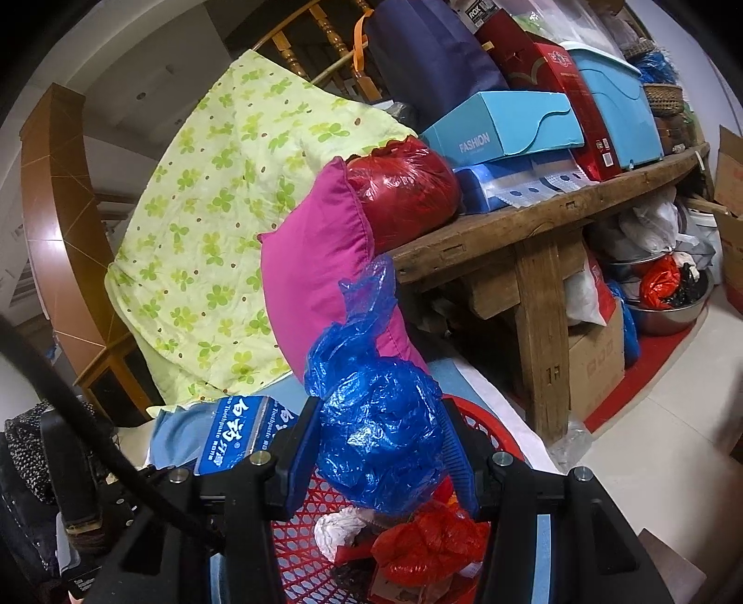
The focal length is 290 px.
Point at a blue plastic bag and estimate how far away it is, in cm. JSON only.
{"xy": [380, 437], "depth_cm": 10.3}
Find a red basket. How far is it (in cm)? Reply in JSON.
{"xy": [303, 554], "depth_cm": 20.6}
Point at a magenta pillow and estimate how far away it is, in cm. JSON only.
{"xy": [323, 244], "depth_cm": 27.5}
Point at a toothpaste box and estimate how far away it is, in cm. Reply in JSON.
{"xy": [246, 424], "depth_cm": 20.2}
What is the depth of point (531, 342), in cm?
44.1
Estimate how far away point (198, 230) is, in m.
0.951
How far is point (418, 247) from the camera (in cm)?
33.0
